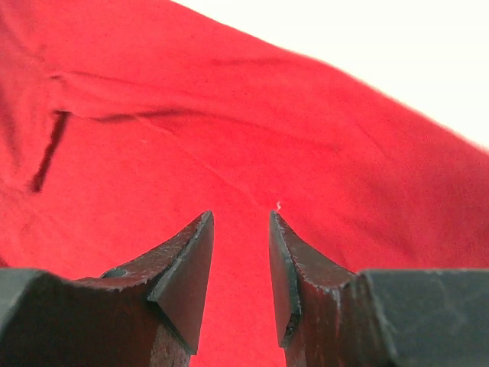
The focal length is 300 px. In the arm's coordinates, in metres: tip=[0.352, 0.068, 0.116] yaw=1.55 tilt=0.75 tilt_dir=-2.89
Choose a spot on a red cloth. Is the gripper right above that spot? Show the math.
Red cloth: at (195, 118)
Spot straight below the gripper: (275, 185)
Error right in the picture ≈ -0.067 m
Error up in the picture ≈ 0.055 m
Picture right, in the arm's axes = (cos(yaw), sin(yaw)) = (cos(1.55), sin(1.55)) = (0.021, 1.000)
Picture up, in the arm's axes = (-sin(yaw), cos(yaw)) = (-1.000, 0.021)
Move = error right × picture right + error up × picture up = -0.067 × (0.021, 1.000) + 0.055 × (-1.000, 0.021) = (-0.056, -0.066) m
Target = tip + move = (0.352, 0.068) + (-0.056, -0.066) = (0.296, 0.002) m
Distance to move = √((-0.056)² + (-0.066)²) = 0.087 m
Lined up (within 0.02 m)? 0.087 ≥ 0.02, so no
